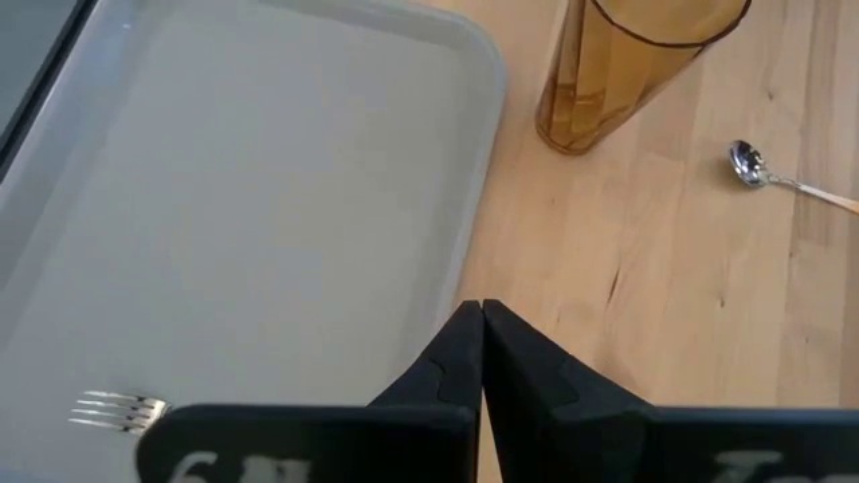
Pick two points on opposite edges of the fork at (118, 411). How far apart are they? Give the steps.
True span ~ 2.4 cm
Edge pixels: (115, 428), (122, 394)
Apparent span = sqrt((122 - 115)**2 + (428 - 394)**2) = 35 px
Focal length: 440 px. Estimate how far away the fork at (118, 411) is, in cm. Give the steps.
Depth = focal length * true span / apparent span = 440 * 2.4 / 35 = 30.2 cm
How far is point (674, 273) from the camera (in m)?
0.353
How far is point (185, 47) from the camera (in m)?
0.385
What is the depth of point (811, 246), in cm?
36.2
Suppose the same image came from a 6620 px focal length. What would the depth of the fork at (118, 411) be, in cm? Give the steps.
Depth = focal length * true span / apparent span = 6620 * 2.4 / 35 = 453.9 cm
